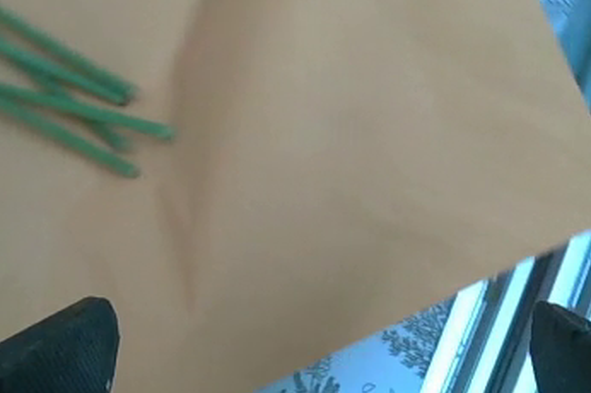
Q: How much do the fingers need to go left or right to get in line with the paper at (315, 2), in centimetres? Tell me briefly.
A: I'd say 0.3 cm left.
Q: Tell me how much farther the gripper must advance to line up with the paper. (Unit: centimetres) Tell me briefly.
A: Something like 18.0 cm.
